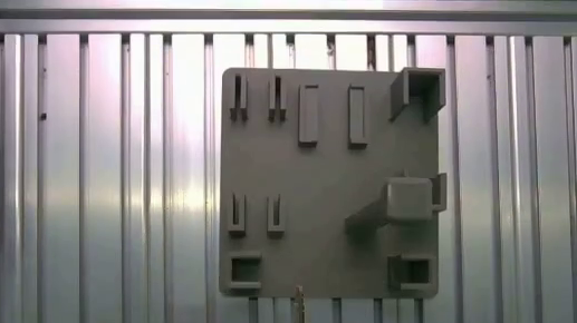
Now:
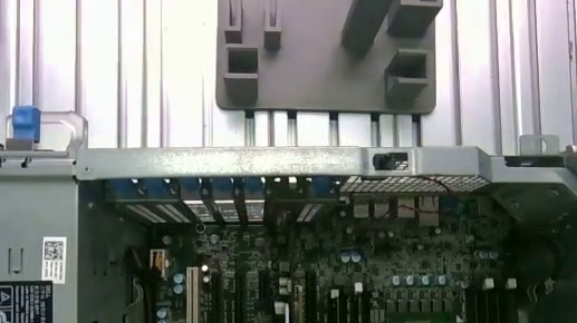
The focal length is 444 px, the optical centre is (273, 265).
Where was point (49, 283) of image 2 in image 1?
out of view
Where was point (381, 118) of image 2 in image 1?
[384, 302]
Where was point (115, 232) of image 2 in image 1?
out of view
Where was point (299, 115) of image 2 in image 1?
[302, 302]
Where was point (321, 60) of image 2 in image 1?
[325, 248]
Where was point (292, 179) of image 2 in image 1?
out of view
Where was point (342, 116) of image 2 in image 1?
[344, 302]
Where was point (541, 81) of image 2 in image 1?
[543, 262]
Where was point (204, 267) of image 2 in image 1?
out of view
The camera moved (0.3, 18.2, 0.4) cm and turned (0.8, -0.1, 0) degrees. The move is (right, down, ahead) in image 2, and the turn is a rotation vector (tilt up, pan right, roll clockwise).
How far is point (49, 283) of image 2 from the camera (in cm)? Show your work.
Match in image 1: out of view, so can't triangulate
Depth by eye ≈ 24.0 cm
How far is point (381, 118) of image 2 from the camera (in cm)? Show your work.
Match in image 1: (384, 302)
Lens distortion: small
Without the rotation = (384, 302) rotated by (-0.8, 0.1, 0) degrees = (385, 308)
Parallax in y = 308 - 118 = 190 px
Pixels from centre = 308 - 265 = 43 px
Depth = (focal length × move down - pixels from centre × move ahead) / parallax = (444 × 18.2 - 43 × 0.4) / 190 = (8080.8 - 17.2) / 190 = 8063.6 / 190 = 42.4 cm
